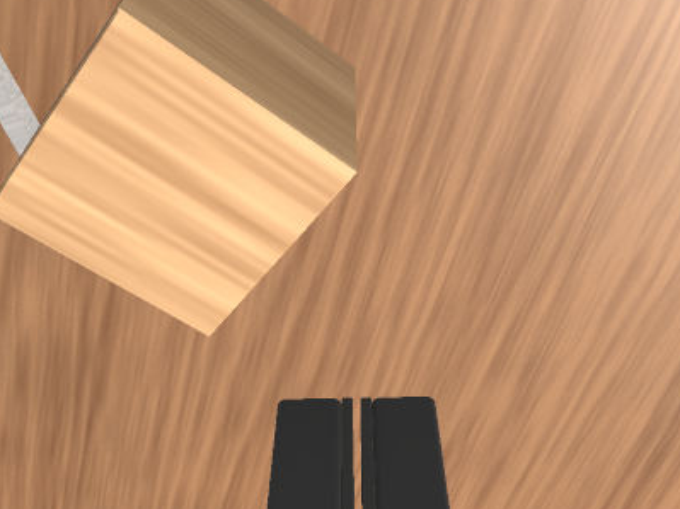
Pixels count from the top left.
Less than 11in from the camera: is that where the cube at pixel (188, 142) is?
(A) Yes
(B) No
(A) Yes

How far is pixel (449, 480) from me, looking through this camera?
(A) 8in
(B) 13in
(A) 8in

Given pixel (133, 237) and pixel (537, 388), return the one closer to the camera.
(A) pixel (133, 237)
(B) pixel (537, 388)
(A) pixel (133, 237)

How far apart are the cube at pixel (188, 142) and pixel (21, 191) in real space, point to point?
(A) 1in
(B) 2in
(A) 1in

how far away is pixel (21, 191) from the camera in this shot
(A) 5in
(B) 10in
(A) 5in

From where this photo was taken, how far away is pixel (79, 48)?
(A) 3in
(B) 6in
(B) 6in

